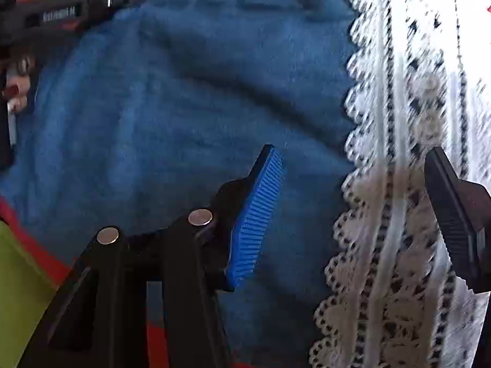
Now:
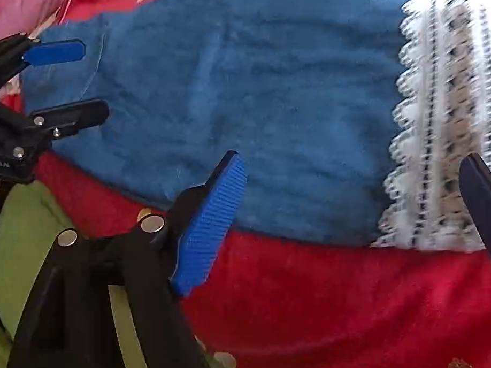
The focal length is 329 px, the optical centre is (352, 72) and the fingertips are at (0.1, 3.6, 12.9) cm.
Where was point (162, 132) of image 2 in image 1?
[82, 192]
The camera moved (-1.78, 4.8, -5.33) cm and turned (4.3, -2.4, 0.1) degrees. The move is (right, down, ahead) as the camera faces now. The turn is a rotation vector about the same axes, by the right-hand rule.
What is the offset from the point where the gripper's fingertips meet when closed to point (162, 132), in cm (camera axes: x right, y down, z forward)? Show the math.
Same point in image 1: (82, 192)
Lens distortion: too large to triangulate
Estimated depth ≈ 20.0 cm
Right of the camera ≈ -13.3 cm
Down from the camera ≈ 4.2 cm
Offset = (right, down, depth) - fingertips = (-13.3, 4.2, 20.0) - (0.1, 3.6, 12.9) = (-13.4, 0.6, 7.1) cm
If I closed now, would that point be between the fingertips? no
